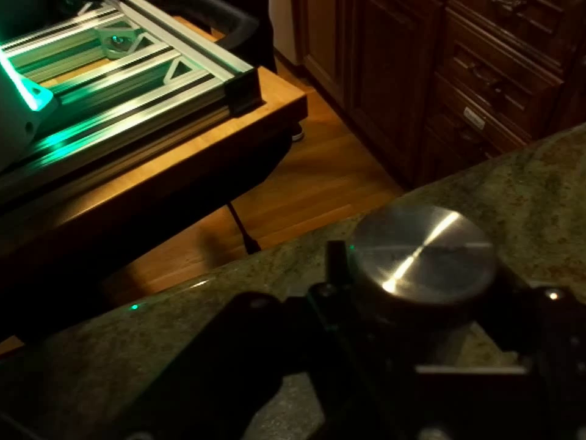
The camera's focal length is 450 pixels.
[request] Which has more distance from the camera: the round brushed-steel lid at (423, 253) or pixel (576, 289)?
[reply] pixel (576, 289)
[request] Which is closer to the camera if you compare pixel (46, 233) and pixel (234, 237)?
[reply] pixel (46, 233)
[request] How far away from the viewer does pixel (16, 371) sit? (in centimeters)
[reply] 27.1 centimetres
[request] Tell which is farther away: pixel (300, 20) or pixel (16, 137).
[reply] pixel (300, 20)
[request] Estimate the camera's range to pixel (237, 201). (in centimeters)
[reply] 165.6 centimetres
